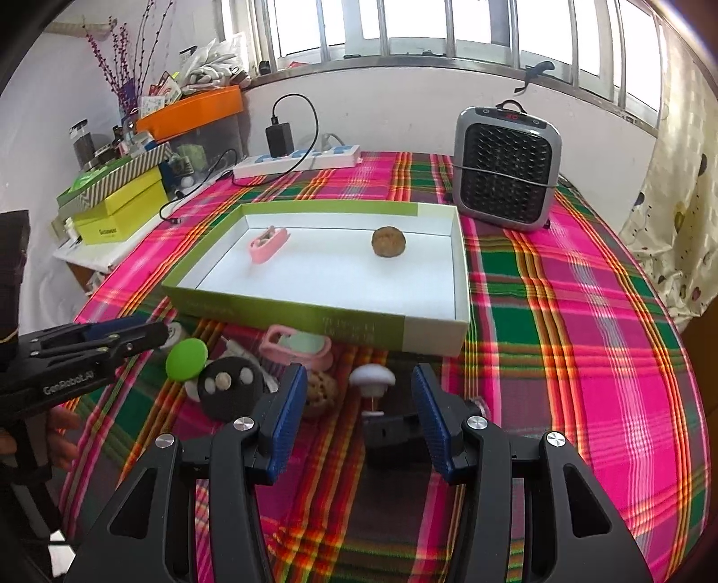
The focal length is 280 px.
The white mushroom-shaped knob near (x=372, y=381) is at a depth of 14.3 centimetres.
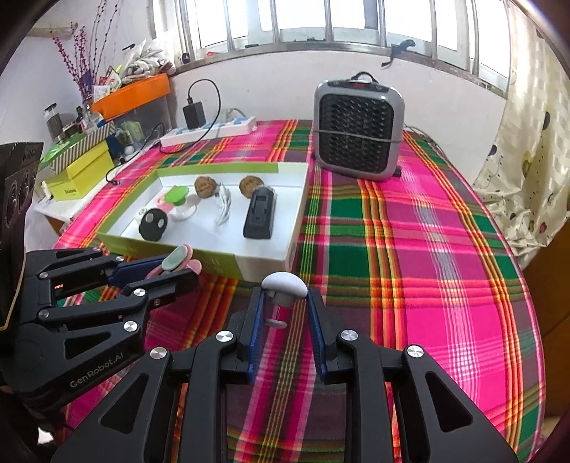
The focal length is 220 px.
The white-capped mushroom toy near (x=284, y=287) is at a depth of 11.2 centimetres.
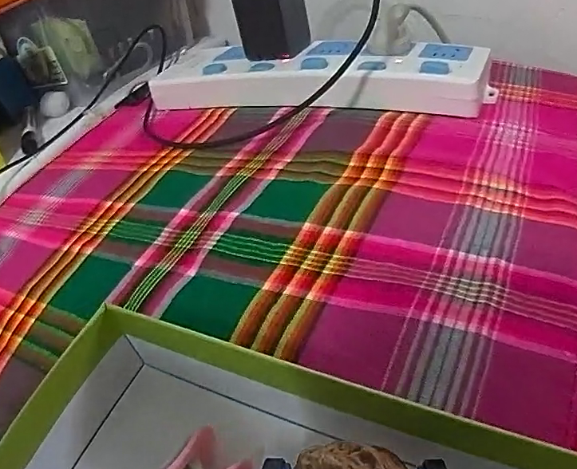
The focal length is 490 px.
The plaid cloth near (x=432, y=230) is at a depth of 20.9 centimetres.
